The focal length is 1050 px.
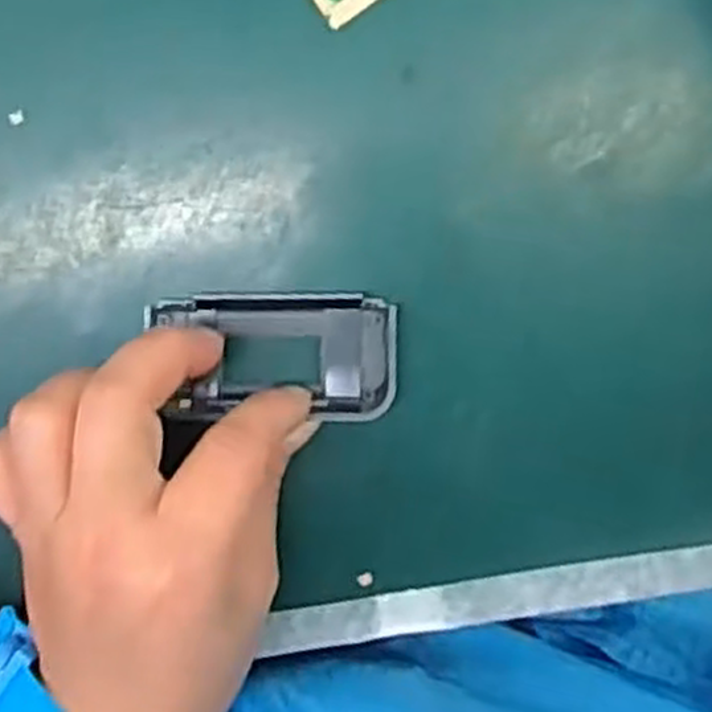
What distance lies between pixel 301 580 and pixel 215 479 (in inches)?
2.72

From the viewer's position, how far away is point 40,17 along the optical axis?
0.316 meters

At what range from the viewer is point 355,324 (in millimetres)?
325

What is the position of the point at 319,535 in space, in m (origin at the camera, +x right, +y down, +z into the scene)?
(-0.012, 0.057, 0.333)

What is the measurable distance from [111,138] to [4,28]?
0.047 m

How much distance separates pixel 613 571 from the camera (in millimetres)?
336

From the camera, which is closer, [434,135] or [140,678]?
[140,678]

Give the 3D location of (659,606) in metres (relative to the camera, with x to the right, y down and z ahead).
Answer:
(0.122, 0.101, 0.437)

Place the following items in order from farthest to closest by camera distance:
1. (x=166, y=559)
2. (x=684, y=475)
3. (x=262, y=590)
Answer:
(x=684, y=475) > (x=262, y=590) > (x=166, y=559)

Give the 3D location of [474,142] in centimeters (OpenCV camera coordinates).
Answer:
(3.5, -6.5, 32.2)

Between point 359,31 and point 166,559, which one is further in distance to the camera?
point 359,31

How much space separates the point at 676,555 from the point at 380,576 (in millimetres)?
92

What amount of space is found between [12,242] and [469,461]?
15.9 cm

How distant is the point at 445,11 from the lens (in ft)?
1.031

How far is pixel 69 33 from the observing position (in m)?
0.317

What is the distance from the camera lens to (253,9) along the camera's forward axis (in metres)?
0.314

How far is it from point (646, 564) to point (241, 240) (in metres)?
0.161

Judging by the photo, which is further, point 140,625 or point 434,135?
point 434,135

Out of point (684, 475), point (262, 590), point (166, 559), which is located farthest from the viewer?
point (684, 475)

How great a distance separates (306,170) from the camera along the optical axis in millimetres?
321

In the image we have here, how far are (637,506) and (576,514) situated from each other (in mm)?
19

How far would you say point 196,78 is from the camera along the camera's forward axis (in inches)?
12.52

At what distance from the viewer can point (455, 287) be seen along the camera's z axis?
1.080 feet
